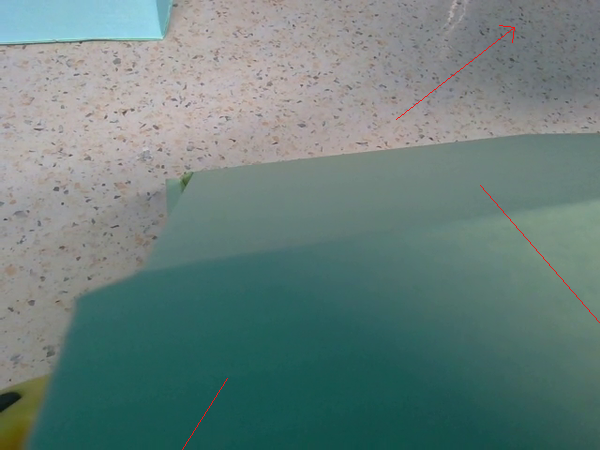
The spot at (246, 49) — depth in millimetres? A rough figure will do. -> The camera's distance to the spot at (246, 49) comes out to 222 mm.
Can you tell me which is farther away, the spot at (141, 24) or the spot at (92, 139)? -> Looking at the spot at (141, 24) and the spot at (92, 139), the one further back is the spot at (141, 24).
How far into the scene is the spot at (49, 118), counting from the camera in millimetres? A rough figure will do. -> From the viewpoint of this photo, the spot at (49, 118) is 177 mm away.
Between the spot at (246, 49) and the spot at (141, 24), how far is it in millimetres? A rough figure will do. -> A string stretched from the spot at (141, 24) to the spot at (246, 49) would measure 63 mm.
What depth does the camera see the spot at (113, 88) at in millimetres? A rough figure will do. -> Relative to the camera, the spot at (113, 88) sits at a depth of 192 mm.
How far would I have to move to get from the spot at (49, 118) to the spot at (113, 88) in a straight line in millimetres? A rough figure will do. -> The actual distance between the spot at (49, 118) and the spot at (113, 88) is close to 35 mm.
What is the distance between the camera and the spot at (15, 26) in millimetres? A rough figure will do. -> The camera sees the spot at (15, 26) at a depth of 200 mm.
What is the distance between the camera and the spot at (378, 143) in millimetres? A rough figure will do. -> Measured from the camera, the spot at (378, 143) is 200 mm away.
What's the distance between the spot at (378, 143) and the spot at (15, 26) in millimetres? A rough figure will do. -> The 3D distance between the spot at (378, 143) and the spot at (15, 26) comes to 210 mm.
